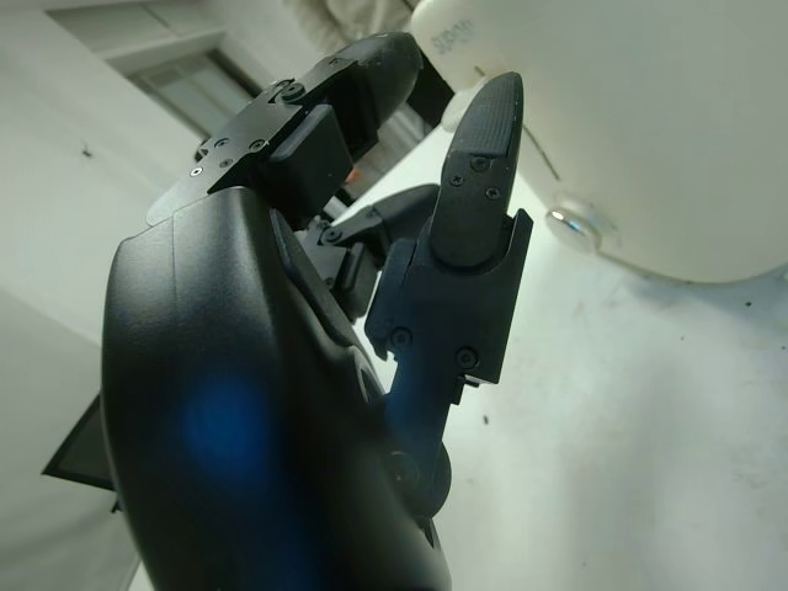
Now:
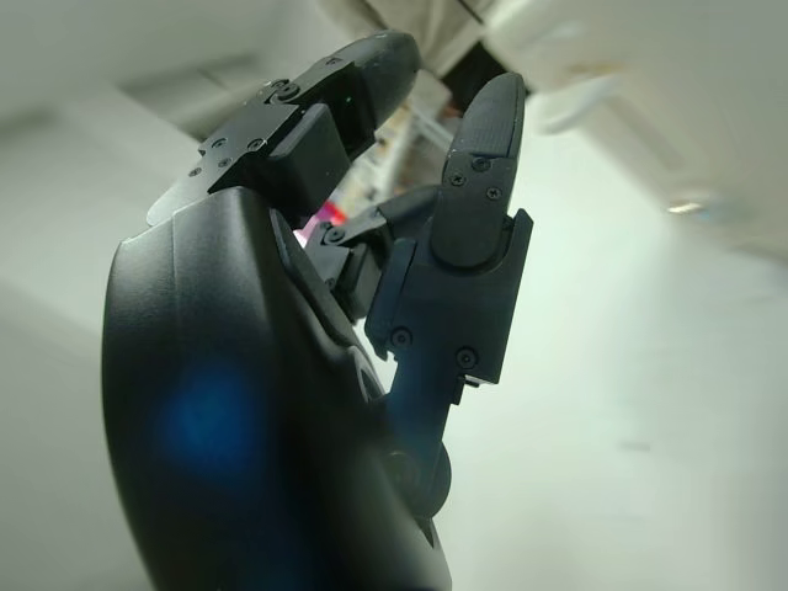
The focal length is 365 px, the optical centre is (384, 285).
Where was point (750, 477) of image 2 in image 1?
[575, 454]
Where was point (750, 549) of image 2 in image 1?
[567, 517]
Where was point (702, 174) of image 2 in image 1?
[571, 188]
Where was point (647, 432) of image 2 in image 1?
[505, 411]
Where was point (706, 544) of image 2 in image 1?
[534, 510]
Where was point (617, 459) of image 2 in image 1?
[479, 434]
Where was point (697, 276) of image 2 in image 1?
[568, 279]
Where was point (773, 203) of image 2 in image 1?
[624, 222]
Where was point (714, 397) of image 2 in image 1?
[560, 384]
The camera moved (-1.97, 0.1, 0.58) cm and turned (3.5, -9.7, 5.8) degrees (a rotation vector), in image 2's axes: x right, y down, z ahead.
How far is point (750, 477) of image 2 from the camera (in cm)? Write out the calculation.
In image 1: (575, 454)
Lens distortion: too large to triangulate
Depth by eye ≈ 12.5 cm
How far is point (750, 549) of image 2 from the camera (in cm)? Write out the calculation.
In image 1: (567, 517)
Lens distortion: too large to triangulate
Depth by eye ≈ 11.4 cm
